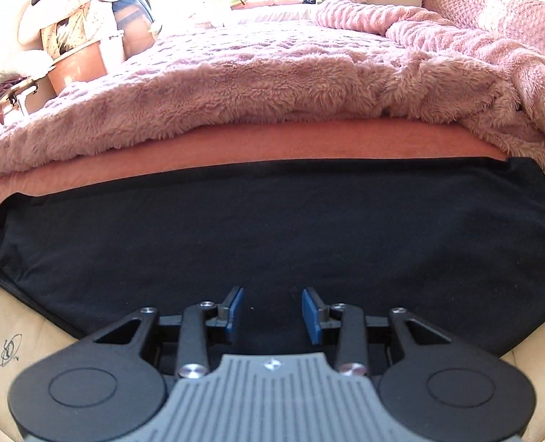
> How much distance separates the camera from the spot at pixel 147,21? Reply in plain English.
The depth of the spot at pixel 147,21 is 139.3 cm.
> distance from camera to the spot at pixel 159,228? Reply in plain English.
The distance between the lens and the spot at pixel 159,228 is 21.4 cm.
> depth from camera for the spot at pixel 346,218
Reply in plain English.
The spot at pixel 346,218 sits 20.2 cm from the camera.
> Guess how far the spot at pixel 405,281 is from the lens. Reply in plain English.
The spot at pixel 405,281 has a depth from the camera of 15.4 cm.
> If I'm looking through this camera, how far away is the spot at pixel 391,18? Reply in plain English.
The spot at pixel 391,18 is at a depth of 78.1 cm.
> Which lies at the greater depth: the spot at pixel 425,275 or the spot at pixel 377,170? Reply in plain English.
Comparing the spot at pixel 377,170 and the spot at pixel 425,275, the more distant object is the spot at pixel 377,170.
